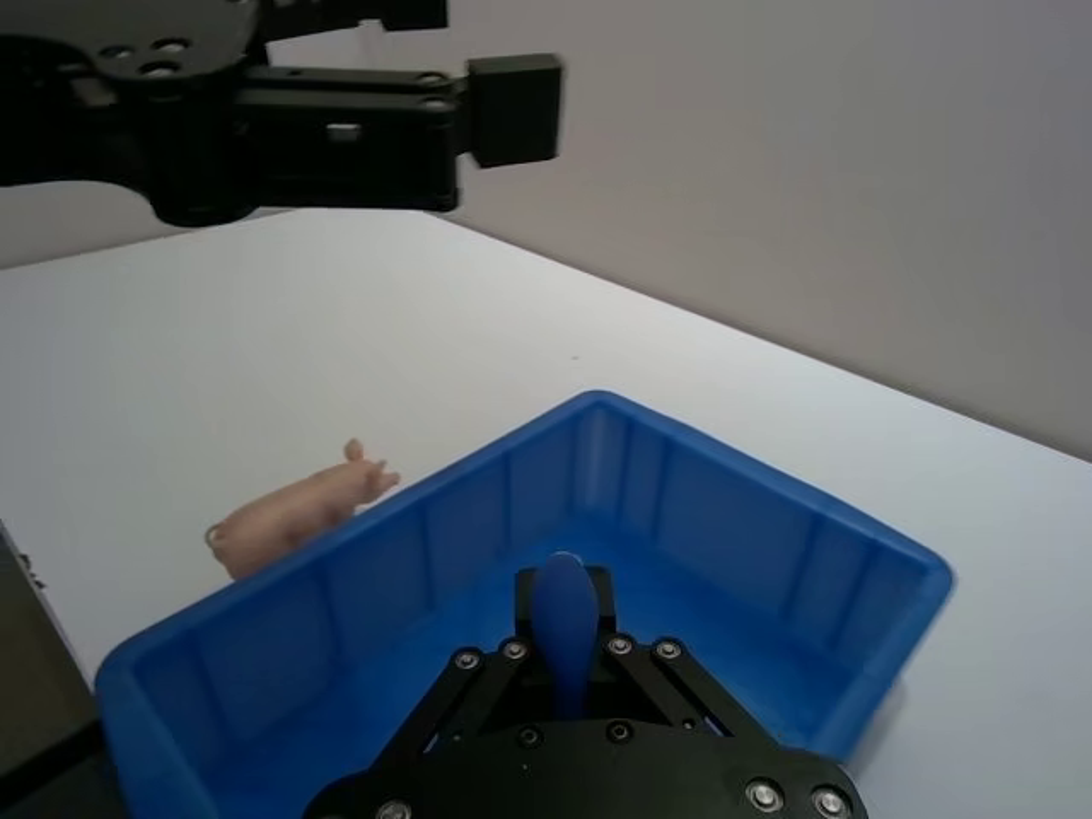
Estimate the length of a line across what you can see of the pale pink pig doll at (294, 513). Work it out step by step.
True size ≈ 8.4 cm
Opposite edges: (218, 560), (381, 461)
Size in pixels = √((381 - 218)² + (560 - 461)²) = 191 px
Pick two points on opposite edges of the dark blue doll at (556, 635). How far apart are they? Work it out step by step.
True size ≈ 1.4 cm
Opposite edges: (533, 635), (598, 635)
Size in pixels = 598 - 533 = 65 px
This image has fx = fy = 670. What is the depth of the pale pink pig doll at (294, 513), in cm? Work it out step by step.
Depth = focal length · true size / size in pixels = 670 · 8.4 / 191 = 29.5 cm
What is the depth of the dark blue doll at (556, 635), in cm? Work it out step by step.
Depth = focal length · true size / size in pixels = 670 · 1.4 / 65 = 14.4 cm
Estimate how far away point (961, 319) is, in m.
0.450
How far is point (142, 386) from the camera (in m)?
0.479
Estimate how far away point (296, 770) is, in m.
0.250
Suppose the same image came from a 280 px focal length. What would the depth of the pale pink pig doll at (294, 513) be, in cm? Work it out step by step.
Depth = focal length · true size / size in pixels = 280 · 8.4 / 191 = 12.3 cm
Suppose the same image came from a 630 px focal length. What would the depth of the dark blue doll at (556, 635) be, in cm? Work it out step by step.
Depth = focal length · true size / size in pixels = 630 · 1.4 / 65 = 13.6 cm
